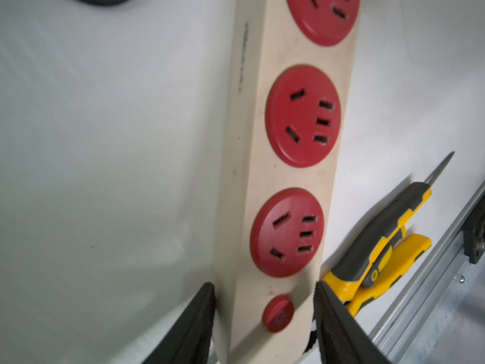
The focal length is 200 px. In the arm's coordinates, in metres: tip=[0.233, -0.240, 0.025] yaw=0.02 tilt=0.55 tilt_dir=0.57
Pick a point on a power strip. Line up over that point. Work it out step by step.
Power strip: at (285, 111)
Where the gripper would land: (265, 292)
Offset right in the image ~ 0.000 m
Offset up in the image ~ 0.075 m
Image right, in the arm's axes = (cos(yaw), sin(yaw)) = (cos(0.02), sin(0.02)) = (1.000, 0.020)
Image up, in the arm's axes = (-sin(yaw), cos(yaw)) = (-0.020, 1.000)
Move = offset right * image right + offset up * image up = 0.000 * (1.000, 0.020) + 0.075 * (-0.020, 1.000) = (-0.002, 0.075) m
Target = tip + move = (0.233, -0.240) + (-0.002, 0.075) = (0.231, -0.165) m
Length of the move = sqrt((-0.002)**2 + 0.075**2) = 0.075 m
Lined up before the move (within 0.02 m)? 0.075 >= 0.02, so no
